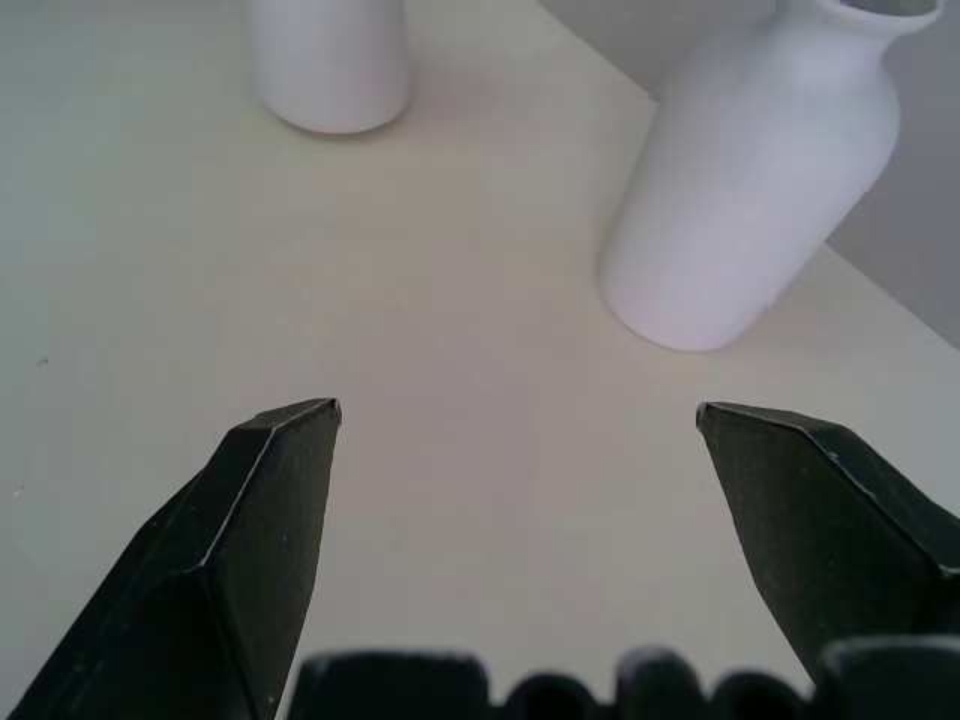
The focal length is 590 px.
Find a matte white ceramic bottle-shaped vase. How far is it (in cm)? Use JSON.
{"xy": [774, 131], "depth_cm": 18.2}
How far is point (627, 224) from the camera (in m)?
0.246
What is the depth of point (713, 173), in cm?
19.9
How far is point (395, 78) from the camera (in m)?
0.304
